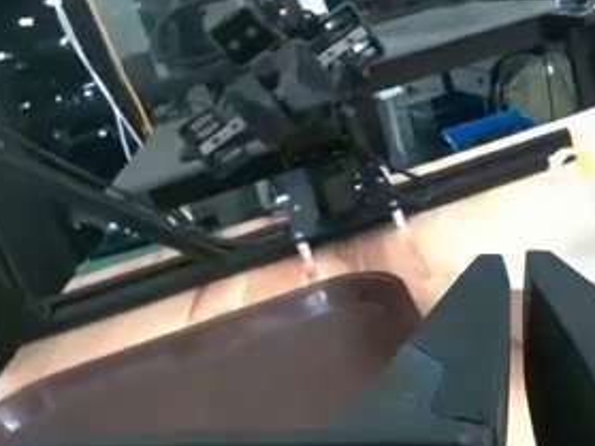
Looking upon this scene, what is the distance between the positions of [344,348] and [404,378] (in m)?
0.482

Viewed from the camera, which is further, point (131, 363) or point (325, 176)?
point (325, 176)

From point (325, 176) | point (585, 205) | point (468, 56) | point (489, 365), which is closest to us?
point (489, 365)

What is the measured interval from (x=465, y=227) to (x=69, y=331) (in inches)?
17.11

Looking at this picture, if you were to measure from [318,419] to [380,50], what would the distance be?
304 mm

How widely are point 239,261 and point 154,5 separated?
10.099 ft

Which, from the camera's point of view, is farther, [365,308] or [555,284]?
[365,308]

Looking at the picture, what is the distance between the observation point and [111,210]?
31.01 inches

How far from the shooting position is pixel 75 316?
32.08 inches

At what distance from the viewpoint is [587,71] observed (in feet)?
8.366

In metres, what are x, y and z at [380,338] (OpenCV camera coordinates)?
(0.065, 0.088, 0.537)

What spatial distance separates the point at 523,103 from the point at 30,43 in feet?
7.887

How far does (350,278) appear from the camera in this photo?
61.6 centimetres

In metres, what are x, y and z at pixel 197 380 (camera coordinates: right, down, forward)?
(-0.074, 0.122, 0.582)

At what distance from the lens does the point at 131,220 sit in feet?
2.596

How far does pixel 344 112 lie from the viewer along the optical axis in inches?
28.46

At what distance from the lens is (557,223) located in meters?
0.529

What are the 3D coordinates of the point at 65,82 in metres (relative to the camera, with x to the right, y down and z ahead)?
(-1.116, -0.705, 3.669)

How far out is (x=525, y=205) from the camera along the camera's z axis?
684 mm

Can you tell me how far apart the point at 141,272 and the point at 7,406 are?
0.836ft

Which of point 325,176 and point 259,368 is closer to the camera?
point 259,368

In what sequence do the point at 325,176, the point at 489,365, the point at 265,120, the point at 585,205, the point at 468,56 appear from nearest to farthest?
the point at 489,365 → the point at 585,205 → the point at 265,120 → the point at 325,176 → the point at 468,56

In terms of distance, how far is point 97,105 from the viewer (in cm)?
369.8
